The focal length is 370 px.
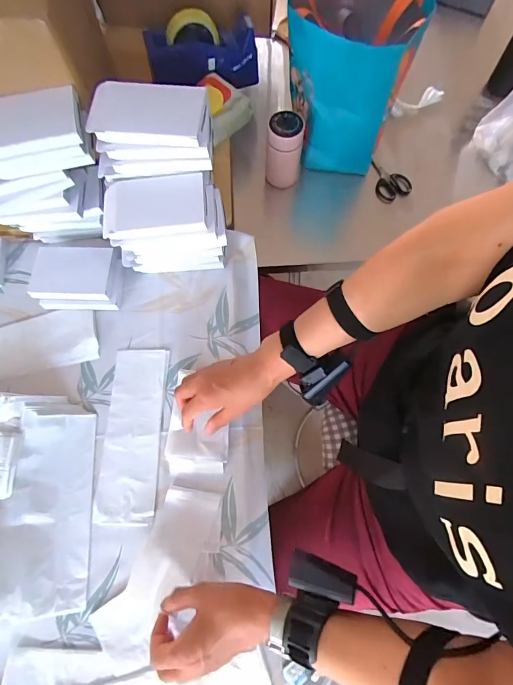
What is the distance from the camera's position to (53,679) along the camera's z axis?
0.456 m

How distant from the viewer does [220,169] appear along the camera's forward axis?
0.718 metres

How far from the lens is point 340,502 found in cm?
54.5

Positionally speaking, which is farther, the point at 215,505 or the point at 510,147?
the point at 510,147

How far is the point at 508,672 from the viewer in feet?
0.955

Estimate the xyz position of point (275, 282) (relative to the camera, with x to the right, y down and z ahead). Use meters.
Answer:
(0.035, -0.109, 0.668)

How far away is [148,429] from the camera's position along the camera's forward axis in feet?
1.823

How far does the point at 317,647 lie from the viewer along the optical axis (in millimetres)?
353

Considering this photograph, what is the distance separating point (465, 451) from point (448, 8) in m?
1.145

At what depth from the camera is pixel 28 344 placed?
0.592 meters

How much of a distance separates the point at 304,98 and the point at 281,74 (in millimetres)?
334

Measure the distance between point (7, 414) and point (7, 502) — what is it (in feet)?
0.370

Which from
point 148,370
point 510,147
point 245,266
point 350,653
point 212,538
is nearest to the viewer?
point 350,653

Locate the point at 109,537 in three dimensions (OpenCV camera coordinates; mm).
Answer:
(-203, 268, 509)

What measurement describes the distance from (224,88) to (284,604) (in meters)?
0.820

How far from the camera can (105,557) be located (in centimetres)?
50.3

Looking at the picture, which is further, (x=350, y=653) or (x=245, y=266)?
(x=245, y=266)

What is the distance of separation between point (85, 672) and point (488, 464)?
1.762 feet

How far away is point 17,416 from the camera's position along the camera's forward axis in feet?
1.667

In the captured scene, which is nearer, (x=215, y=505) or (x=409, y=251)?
(x=409, y=251)

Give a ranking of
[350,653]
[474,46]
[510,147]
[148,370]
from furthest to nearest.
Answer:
[474,46] → [510,147] → [148,370] → [350,653]

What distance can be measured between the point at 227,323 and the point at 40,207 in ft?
1.161

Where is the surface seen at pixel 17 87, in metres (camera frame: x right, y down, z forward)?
(-0.355, -0.379, 0.552)
